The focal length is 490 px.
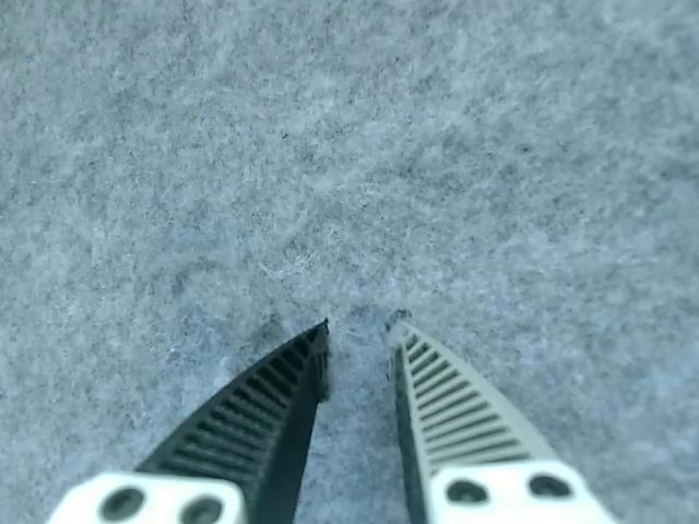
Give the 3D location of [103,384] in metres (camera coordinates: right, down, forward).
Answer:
(-0.084, 0.042, 0.169)

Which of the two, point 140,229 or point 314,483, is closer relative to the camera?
point 314,483

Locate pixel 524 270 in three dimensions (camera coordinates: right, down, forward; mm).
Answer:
(41, 2, 115)

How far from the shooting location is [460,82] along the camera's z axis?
12.1 centimetres

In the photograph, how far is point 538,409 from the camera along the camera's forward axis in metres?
0.114

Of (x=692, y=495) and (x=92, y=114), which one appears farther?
(x=92, y=114)

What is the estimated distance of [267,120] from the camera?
0.469 ft

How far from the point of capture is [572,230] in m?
0.111

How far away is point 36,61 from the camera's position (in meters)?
0.183

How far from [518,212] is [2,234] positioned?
18.8cm

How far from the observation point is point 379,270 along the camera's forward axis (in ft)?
0.424

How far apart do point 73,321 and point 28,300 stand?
25 millimetres

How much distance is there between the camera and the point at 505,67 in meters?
0.117

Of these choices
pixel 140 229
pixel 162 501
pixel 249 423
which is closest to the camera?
pixel 162 501

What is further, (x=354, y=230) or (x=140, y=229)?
(x=140, y=229)

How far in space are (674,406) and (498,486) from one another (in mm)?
55

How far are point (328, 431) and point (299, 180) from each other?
0.070 meters

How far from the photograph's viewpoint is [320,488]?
13.6cm

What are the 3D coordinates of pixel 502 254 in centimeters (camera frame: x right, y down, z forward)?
(3.6, -0.1, 11.7)

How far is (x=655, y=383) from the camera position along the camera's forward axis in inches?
4.12

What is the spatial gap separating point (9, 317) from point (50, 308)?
0.079 ft

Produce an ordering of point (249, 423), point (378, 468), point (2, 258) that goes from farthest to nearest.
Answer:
point (2, 258) → point (378, 468) → point (249, 423)

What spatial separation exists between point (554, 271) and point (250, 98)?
0.096 m
